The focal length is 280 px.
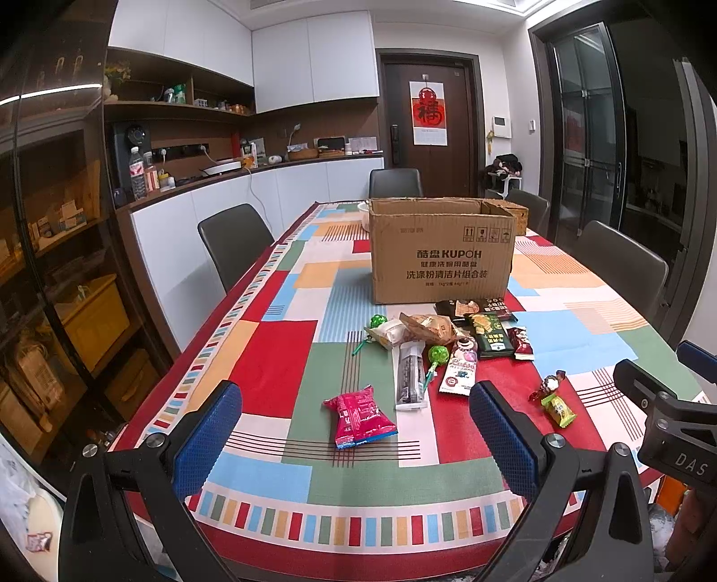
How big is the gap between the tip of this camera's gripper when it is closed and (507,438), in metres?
0.08

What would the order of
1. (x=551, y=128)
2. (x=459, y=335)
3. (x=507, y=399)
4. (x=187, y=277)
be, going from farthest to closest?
(x=551, y=128)
(x=187, y=277)
(x=459, y=335)
(x=507, y=399)

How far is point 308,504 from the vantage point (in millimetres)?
187

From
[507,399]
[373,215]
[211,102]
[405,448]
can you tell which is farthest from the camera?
[211,102]

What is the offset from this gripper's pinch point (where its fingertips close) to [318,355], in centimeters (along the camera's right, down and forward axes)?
(-4.9, 3.2, 22.9)

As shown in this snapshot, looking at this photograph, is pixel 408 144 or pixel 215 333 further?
pixel 408 144

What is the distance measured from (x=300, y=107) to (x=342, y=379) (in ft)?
7.61

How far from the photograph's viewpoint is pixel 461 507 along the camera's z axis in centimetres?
17.0

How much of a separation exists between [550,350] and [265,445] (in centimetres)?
38.0

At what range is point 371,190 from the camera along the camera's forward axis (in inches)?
72.36

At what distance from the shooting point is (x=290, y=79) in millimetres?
1608

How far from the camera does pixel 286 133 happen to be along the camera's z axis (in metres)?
2.09

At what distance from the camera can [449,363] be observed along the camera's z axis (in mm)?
312

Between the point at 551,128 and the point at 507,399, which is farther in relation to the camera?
the point at 551,128

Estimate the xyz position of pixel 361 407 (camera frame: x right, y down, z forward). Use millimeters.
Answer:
(6, 95, 245)

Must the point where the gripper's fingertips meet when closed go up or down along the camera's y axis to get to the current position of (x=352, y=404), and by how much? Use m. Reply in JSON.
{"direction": "down", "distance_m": 0.059}

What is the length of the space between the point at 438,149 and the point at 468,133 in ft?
1.23

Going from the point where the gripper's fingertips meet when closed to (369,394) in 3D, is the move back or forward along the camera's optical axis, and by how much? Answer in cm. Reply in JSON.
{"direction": "forward", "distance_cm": 13.6}

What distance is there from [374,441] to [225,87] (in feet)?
7.79

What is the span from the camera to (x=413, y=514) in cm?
17.3

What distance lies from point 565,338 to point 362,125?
2.38 metres

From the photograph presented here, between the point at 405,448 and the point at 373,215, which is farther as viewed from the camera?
the point at 373,215

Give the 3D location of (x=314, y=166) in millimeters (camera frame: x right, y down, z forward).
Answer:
(-329, -1119, 2010)

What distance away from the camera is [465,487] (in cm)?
18.6

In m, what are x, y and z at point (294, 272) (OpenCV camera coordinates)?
(-0.135, -0.071, 0.595)

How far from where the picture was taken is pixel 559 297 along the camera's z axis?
428 millimetres

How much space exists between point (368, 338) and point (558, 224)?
2142 mm
